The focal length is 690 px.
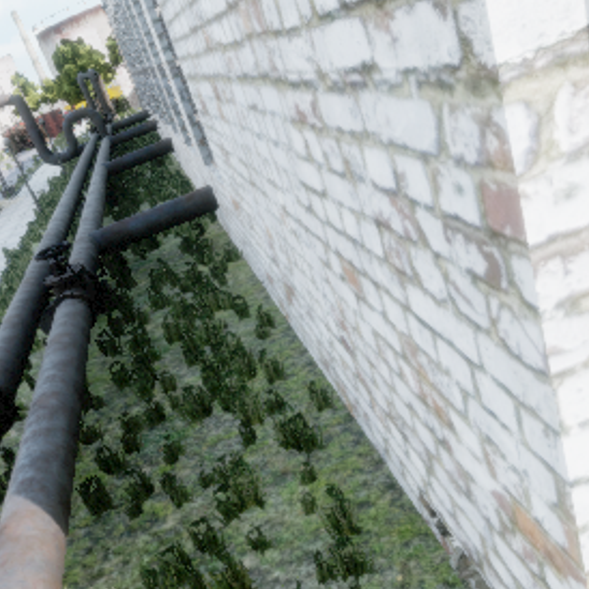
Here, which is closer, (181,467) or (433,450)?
(433,450)

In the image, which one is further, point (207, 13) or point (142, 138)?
point (142, 138)

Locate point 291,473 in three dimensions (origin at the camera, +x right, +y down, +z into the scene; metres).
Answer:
(-0.05, 1.88, 6.93)

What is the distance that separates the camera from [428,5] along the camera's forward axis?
2.35 m

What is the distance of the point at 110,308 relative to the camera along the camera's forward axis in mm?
13969

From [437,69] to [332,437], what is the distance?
5390 mm

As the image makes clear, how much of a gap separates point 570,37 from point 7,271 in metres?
19.5

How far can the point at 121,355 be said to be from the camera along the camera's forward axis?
11.5 metres

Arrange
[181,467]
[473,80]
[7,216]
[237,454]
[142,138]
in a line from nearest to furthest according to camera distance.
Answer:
[473,80] < [237,454] < [181,467] < [7,216] < [142,138]

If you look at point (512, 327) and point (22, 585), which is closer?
point (512, 327)

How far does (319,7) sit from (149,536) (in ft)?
17.1

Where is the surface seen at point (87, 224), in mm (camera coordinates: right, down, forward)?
(-5067, -1590, 16608)

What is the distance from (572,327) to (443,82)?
0.93 meters

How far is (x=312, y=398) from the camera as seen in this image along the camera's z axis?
7966 millimetres

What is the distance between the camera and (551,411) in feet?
8.31

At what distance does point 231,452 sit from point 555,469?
539 centimetres

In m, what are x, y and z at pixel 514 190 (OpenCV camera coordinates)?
(0.67, -0.30, 2.23)

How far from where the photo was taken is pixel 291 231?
688cm

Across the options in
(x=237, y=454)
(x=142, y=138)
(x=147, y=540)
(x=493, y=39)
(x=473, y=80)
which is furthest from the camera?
(x=142, y=138)

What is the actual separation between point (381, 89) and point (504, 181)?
0.96 m

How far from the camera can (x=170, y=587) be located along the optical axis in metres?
5.49

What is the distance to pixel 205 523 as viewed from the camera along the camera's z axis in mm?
6587

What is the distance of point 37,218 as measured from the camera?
86.2 ft
